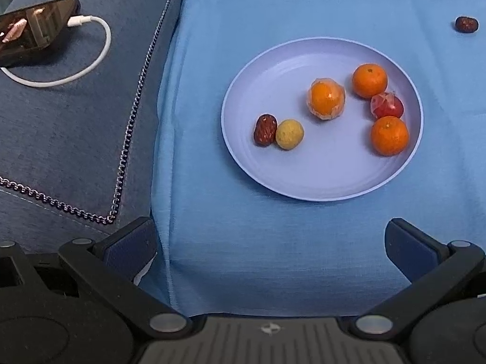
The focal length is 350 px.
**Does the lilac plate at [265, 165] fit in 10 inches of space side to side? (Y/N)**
Y

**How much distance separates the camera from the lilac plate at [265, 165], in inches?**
13.2 inches

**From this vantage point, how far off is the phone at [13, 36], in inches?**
9.8 inches

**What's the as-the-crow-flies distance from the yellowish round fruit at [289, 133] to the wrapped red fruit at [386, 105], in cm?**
10.1 centimeters

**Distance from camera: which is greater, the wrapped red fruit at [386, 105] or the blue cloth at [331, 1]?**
the blue cloth

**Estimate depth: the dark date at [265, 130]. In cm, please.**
34.0 centimeters

